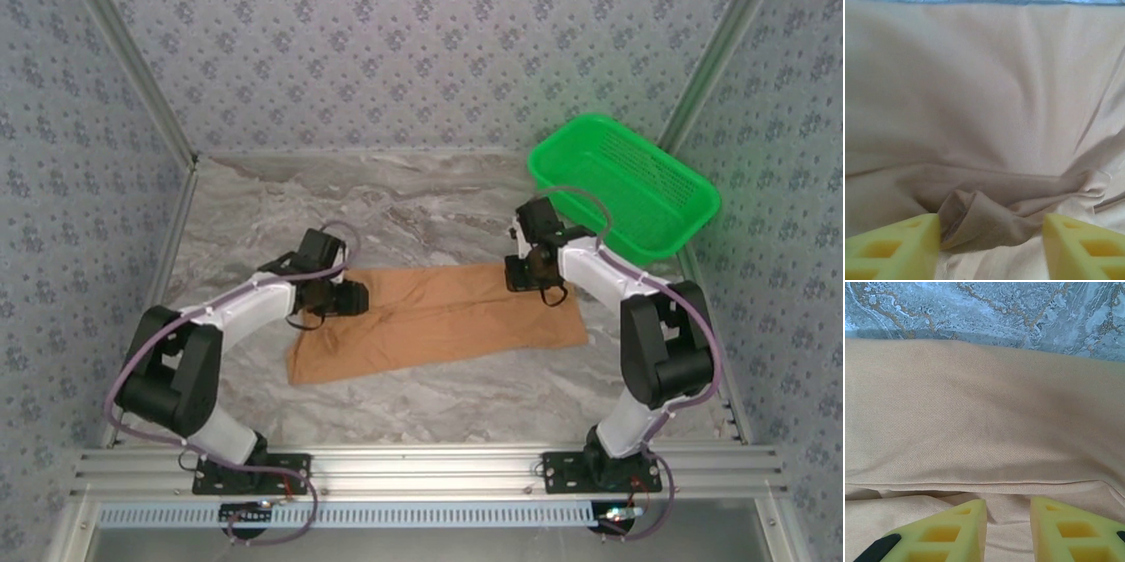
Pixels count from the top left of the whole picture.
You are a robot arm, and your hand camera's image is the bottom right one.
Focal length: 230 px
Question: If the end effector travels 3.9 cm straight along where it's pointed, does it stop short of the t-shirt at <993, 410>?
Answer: yes

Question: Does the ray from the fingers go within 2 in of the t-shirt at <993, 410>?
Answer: yes

